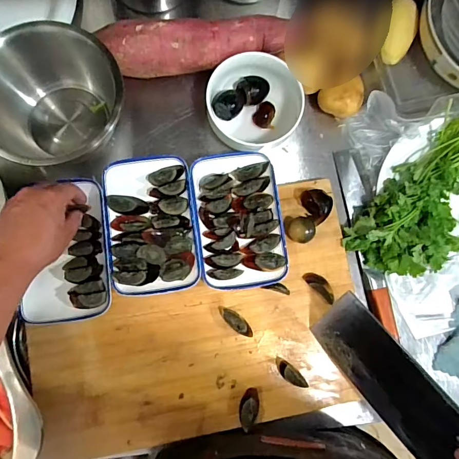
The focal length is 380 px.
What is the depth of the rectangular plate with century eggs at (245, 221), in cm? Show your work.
Endpoints: (227, 153), (249, 288)
True size ≈ 19.3 cm
Size in pixels = sqrt((249 - 227)^2 + (288 - 153)^2) = 137 px
Distance from the camera = focal length * true size / size in pixels = 380 * 19.3 / 137 = 53.5 cm
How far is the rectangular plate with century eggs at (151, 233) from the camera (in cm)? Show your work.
Endpoints: (145, 158), (158, 294)
True size ≈ 18.8 cm
Size in pixels = sqrt((158 - 145)^2 + (294 - 158)^2) = 137 px
Distance from the camera = focal length * true size / size in pixels = 380 * 18.8 / 137 = 52.1 cm
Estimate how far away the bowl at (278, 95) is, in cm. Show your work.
Endpoints: (205, 100), (305, 100)
True size ≈ 14.7 cm
Size in pixels = 305 - 205 = 100 px
Distance from the camera = focal length * true size / size in pixels = 380 * 14.7 / 100 = 55.9 cm
